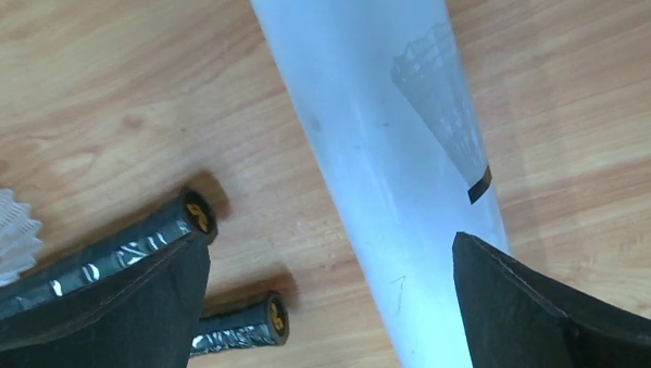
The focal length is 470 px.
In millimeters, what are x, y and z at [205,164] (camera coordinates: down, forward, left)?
(-10, 238, 61)

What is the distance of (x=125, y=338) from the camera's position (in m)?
0.09

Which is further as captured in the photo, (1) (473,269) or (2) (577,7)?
(2) (577,7)

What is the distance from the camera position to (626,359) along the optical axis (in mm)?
60

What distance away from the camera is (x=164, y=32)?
0.699 feet

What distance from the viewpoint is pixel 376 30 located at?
0.14 meters

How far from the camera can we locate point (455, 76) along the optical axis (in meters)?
0.16

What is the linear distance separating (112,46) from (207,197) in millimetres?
85

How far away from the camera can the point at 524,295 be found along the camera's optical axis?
0.302 ft

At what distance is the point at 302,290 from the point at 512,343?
6.99 inches

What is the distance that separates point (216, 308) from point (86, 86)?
5.35 inches

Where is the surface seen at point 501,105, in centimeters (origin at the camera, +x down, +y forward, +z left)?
(-3.6, 21.2, -8.0)

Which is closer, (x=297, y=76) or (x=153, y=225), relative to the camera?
(x=297, y=76)

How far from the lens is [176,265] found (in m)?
0.12

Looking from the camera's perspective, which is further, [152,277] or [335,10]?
[335,10]

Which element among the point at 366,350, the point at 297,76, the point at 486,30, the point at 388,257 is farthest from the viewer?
the point at 366,350

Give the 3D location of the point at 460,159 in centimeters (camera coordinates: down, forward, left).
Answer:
(-0.9, 16.6, -4.8)

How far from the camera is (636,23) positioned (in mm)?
192

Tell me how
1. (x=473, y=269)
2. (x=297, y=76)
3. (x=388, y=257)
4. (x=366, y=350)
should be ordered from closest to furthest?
(x=473, y=269)
(x=297, y=76)
(x=388, y=257)
(x=366, y=350)

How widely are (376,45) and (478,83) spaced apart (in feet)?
0.27

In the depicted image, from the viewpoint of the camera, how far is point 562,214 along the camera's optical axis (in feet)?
0.76

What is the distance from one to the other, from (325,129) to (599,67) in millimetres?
129

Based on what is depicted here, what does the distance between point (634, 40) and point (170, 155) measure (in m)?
0.22
